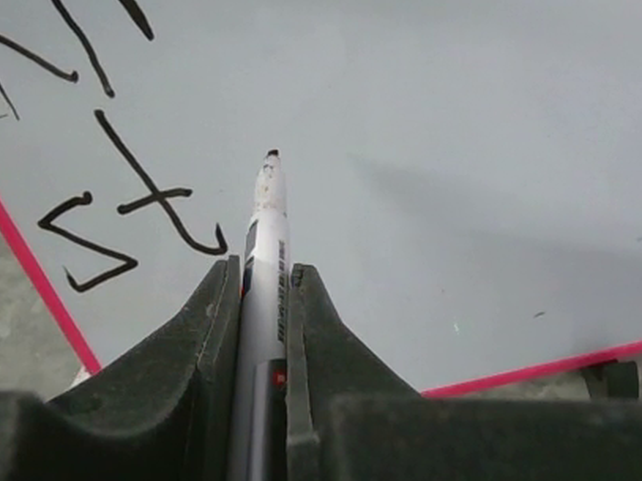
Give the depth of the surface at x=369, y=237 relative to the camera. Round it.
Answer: It's roughly 26 cm from the lens.
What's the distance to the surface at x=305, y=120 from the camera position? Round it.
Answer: Roughly 23 cm.
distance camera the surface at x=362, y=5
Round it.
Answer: Approximately 21 cm.
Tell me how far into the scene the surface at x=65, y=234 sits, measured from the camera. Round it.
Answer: It's 25 cm away.
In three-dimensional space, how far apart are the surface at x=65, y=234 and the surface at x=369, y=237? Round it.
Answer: Roughly 11 cm.
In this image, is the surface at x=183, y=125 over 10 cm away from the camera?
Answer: Yes
